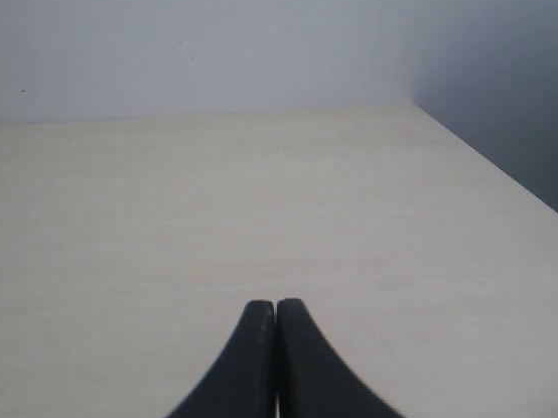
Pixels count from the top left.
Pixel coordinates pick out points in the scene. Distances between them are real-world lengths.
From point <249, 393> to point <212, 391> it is 0.6 centimetres.
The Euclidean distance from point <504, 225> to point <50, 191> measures 44.7 centimetres.
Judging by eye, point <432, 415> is 31.3 centimetres from the camera.
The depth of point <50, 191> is 49.5 centimetres.
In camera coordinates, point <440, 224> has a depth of 48.4 centimetres.
